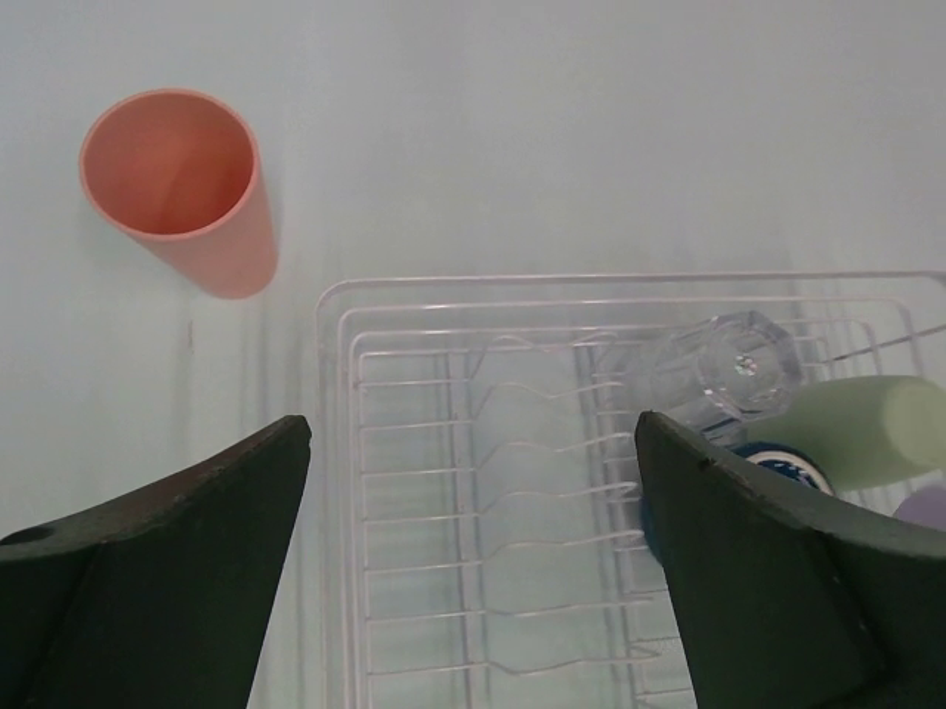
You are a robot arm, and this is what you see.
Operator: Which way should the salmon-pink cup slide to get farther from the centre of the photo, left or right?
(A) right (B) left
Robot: B
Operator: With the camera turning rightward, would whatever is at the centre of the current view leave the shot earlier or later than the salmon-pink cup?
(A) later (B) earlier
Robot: A
